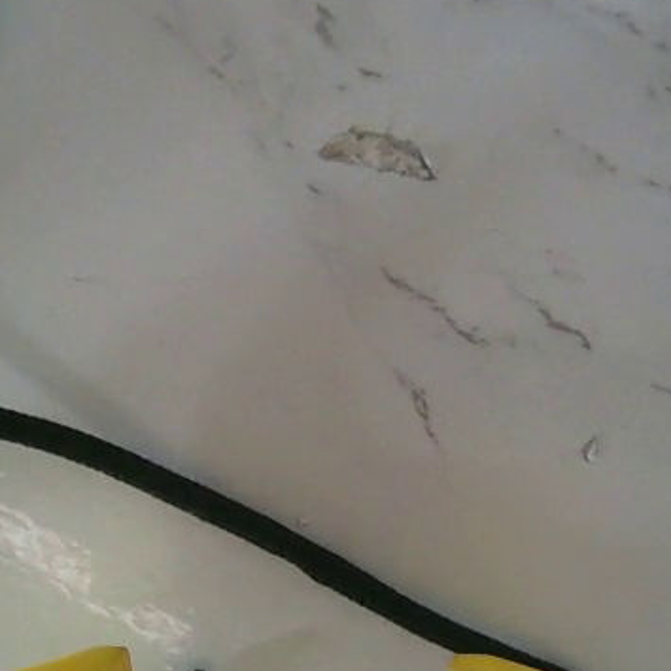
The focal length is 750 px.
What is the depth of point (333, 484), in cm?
10.5
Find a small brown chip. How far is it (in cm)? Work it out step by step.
Location: (377, 152)
Edges: (328, 141), (426, 161)
Apparent size = sqrt((426 - 328)**2 + (161 - 141)**2) = 100 px
Real size ~ 1.3 cm
Distance = focal length * real size / apparent size = 750 * 1.3 / 100 = 9.8 cm
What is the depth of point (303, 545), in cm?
10.7
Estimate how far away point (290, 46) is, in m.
0.092
